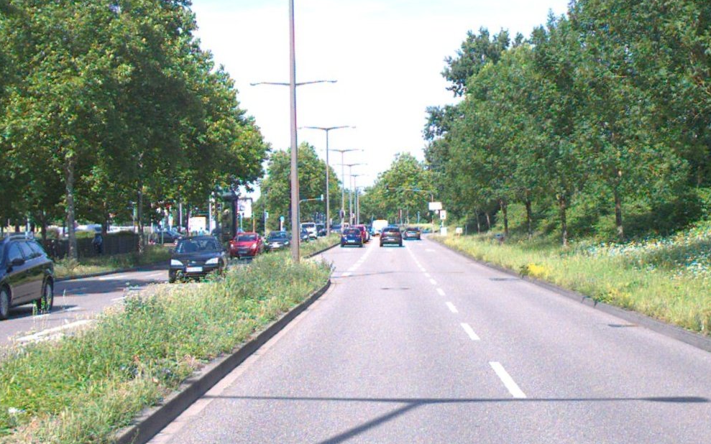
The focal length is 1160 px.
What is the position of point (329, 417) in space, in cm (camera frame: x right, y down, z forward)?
(-21, 156, 974)

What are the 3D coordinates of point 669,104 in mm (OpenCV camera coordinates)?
(7913, -2831, 28873)

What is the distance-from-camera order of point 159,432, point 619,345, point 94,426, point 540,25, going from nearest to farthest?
point 94,426, point 159,432, point 619,345, point 540,25

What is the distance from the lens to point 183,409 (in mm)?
9907

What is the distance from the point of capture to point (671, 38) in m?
26.0

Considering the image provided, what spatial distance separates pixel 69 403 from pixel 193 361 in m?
3.48

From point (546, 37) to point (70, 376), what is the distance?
115ft

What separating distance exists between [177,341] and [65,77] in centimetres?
4020

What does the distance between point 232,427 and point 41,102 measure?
4744cm

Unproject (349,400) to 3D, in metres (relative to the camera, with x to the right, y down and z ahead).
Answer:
(-0.06, 1.59, 10.84)

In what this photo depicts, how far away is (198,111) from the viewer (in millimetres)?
56520

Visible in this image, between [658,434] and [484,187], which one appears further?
[484,187]

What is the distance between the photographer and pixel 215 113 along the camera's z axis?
68.5 m

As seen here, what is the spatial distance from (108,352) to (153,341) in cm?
62

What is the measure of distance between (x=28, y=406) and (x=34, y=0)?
144ft

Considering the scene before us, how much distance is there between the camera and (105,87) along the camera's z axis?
50006 mm

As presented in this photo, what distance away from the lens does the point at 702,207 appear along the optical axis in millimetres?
45832

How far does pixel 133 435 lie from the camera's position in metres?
8.10

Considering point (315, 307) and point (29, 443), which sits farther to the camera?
point (315, 307)

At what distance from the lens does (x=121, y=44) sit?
50747 millimetres

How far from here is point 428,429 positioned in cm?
912

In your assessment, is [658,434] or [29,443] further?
[658,434]

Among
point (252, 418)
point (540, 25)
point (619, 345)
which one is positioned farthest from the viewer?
point (540, 25)
